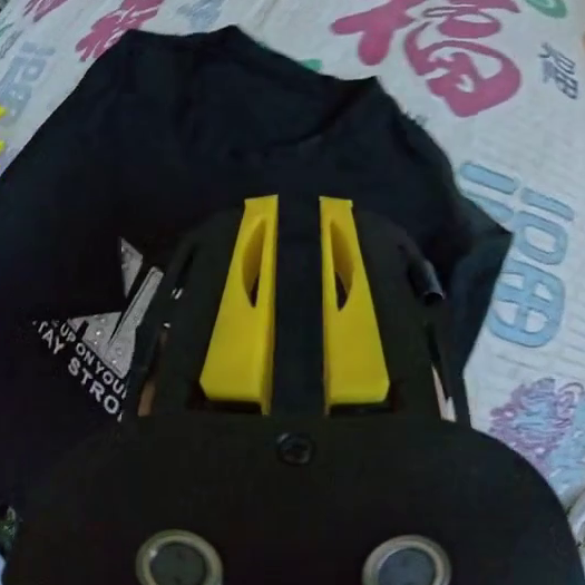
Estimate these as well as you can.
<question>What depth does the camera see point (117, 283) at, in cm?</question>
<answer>25.1 cm.</answer>
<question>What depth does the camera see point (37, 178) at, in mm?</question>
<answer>258 mm, roughly.</answer>
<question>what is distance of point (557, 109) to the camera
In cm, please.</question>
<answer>The depth is 20.2 cm.</answer>
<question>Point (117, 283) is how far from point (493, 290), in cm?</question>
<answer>~31.0 cm</answer>
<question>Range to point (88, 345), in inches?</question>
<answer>It's 10.1 in away.</answer>
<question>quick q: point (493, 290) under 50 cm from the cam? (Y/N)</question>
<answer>Y</answer>
